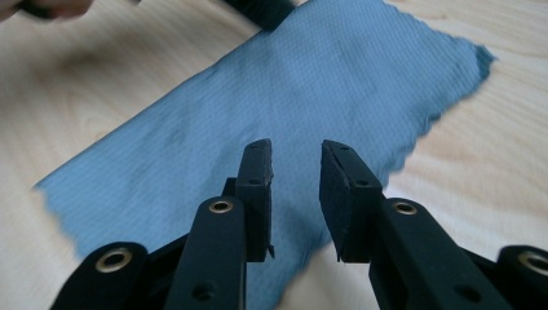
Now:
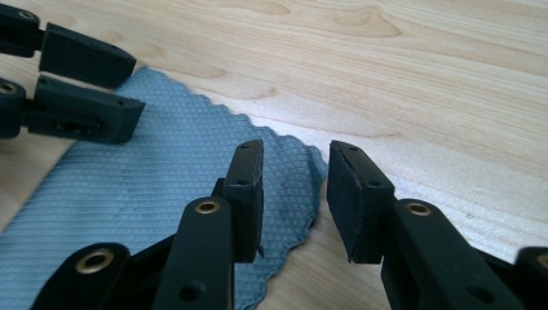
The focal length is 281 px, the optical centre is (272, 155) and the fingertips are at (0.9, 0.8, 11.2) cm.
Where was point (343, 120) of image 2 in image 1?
[501, 41]
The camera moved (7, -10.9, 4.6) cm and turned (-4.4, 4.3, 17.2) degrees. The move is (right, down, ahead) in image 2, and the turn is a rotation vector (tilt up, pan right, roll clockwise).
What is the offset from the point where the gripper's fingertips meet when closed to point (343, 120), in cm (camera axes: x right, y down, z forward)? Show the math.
Match in image 1: (501, 41)
Lens distortion: small
Without the rotation = (501, 41) rotated by (4.4, -4.3, -17.2) degrees = (431, -38)
Parallax in y = -38 - 120 = -158 px
Pixels from centre = -38 - 155 = -193 px
Depth = (focal length * move down - pixels from centre * move ahead) / parallax = (281 * (-10.9) - (-193) * 4.6) / (-158) = (-3062.9 - (-887.8)) / (-158) = -2175.1 / (-158) = 13.8 cm
Right of the camera = (x - centre x) * depth / focal length = (343 - 272) * 13.8 / 281 = 3.5 cm
Down from the camera = (y - centre y) * depth / focal length = (120 - 155) * 13.8 / 281 = -1.7 cm
From the fingertips = (right, down, depth) - fingertips = (3.5, -1.7, 13.8) - (0.9, 0.8, 11.2) = (2.6, -2.5, 2.6) cm
Between the fingers? no
